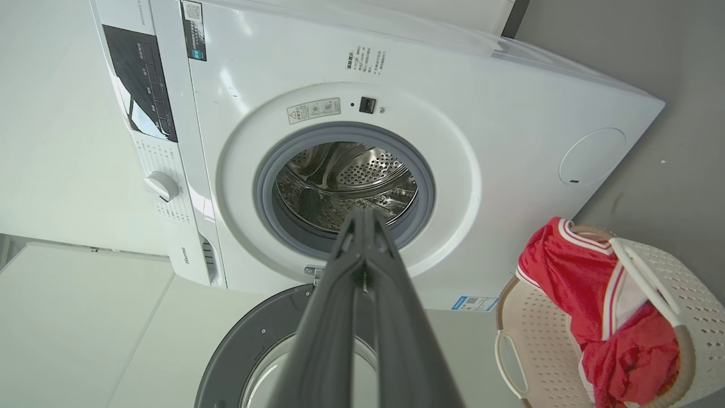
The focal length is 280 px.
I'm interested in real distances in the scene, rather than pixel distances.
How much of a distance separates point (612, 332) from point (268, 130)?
0.629 meters

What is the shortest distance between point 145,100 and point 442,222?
54.7 centimetres

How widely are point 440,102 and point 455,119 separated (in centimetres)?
3.7

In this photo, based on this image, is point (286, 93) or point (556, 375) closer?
point (286, 93)

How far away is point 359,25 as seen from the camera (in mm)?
342

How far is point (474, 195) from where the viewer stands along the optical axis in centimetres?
51.8

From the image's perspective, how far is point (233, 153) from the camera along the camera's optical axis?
1.510 ft

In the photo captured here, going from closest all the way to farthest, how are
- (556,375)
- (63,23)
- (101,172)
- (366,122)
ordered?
(366,122)
(556,375)
(63,23)
(101,172)

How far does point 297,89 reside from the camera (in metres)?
0.385

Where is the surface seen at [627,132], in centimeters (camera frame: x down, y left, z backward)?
(-11.1, -44.0, -43.9)

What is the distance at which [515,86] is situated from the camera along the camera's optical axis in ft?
1.273

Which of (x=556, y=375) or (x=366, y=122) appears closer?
(x=366, y=122)

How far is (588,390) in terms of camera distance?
1.494ft

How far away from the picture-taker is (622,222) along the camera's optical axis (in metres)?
0.491

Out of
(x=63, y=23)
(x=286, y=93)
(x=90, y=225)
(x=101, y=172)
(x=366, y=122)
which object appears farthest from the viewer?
(x=90, y=225)

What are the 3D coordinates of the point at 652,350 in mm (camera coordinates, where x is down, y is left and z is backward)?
(203, -395, -350)

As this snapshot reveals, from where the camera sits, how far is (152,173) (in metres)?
0.475

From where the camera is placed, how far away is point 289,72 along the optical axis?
14.53 inches

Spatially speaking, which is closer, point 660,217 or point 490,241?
point 660,217

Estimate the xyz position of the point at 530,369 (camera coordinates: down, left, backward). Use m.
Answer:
(0.313, -0.316, -0.501)

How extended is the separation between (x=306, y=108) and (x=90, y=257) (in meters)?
1.609

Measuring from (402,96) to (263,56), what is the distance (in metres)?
0.195

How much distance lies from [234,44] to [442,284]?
2.091ft
